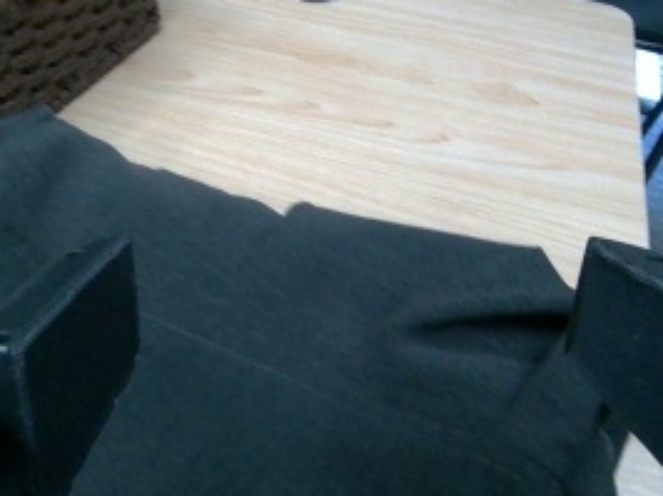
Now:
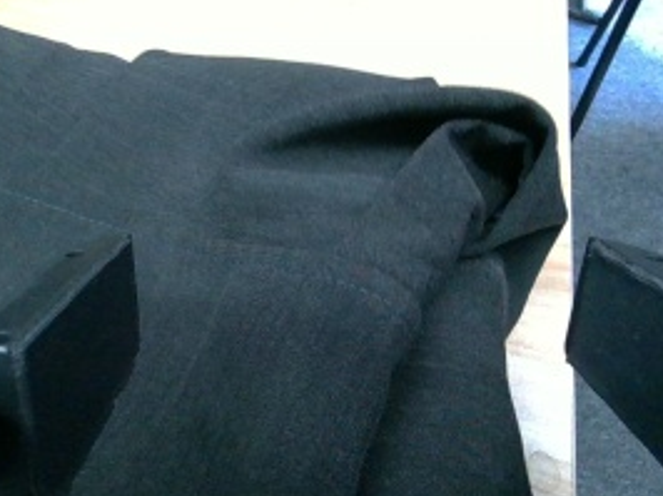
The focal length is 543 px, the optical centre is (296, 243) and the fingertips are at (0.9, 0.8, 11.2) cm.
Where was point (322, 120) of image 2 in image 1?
[469, 312]
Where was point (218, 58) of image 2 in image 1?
[359, 219]
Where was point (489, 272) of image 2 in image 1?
[603, 446]
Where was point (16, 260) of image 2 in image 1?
[195, 396]
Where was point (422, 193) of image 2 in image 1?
[559, 389]
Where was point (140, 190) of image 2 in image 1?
[296, 339]
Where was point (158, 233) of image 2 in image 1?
[314, 381]
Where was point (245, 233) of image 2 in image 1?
[402, 401]
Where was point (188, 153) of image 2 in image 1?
[337, 309]
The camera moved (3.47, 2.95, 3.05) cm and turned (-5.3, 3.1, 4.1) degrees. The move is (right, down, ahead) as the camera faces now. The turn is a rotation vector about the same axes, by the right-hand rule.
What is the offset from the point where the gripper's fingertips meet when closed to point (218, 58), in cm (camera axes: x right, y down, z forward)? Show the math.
Same point in image 1: (359, 219)
Lens distortion: small
Without the rotation = (359, 219) rotated by (5.3, -3.1, -4.1) degrees = (326, 165)
Disparity in x = 326 - 218 = 108 px
Pixels from centre = 326 - 296 = 30 px
Depth = (focal length * move right - pixels from centre * move ahead) / disparity = (543 * 3.47 - 30 * 3.05) / 108 = (1884.21 - 91.5) / 108 = 1792.71 / 108 = 16.6 cm
Right of the camera = (x - centre x) * depth / focal length = (218 - 296) * 16.6 / 543 = -2.4 cm
Down from the camera = (y - centre y) * depth / focal length = (58 - 243) * 16.6 / 543 = -5.7 cm
From the fingertips = (right, down, depth) - fingertips = (-2.4, -5.7, 16.6) - (0.9, 0.8, 11.2) = (-3.3, -6.5, 5.4) cm
Between the fingers? no
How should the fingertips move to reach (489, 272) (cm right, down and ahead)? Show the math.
Same point in image 1: (603, 446)
Lens distortion: small
Without the rotation = (603, 446) rotated by (5.3, -3.1, -4.1) degrees = (569, 366)
Disparity in y = 366 - 272 = 94 px
Pixels from centre = 366 - 243 = 123 px
Depth = (focal length * move down - pixels from centre * move ahead) / disparity = (543 * 2.95 - 123 * 3.05) / 94 = (1601.85 - 375.15) / 94 = 1226.7 / 94 = 13.1 cm
Right of the camera = (x - centre x) * depth / focal length = (489 - 296) * 13.1 / 543 = 4.7 cm
Down from the camera = (y - centre y) * depth / focal length = (272 - 243) * 13.1 / 543 = 0.7 cm
From the fingertips = (right, down, depth) - fingertips = (4.7, 0.7, 13.1) - (0.9, 0.8, 11.2) = (3.8, -0.1, 1.9) cm
Between the fingers? no
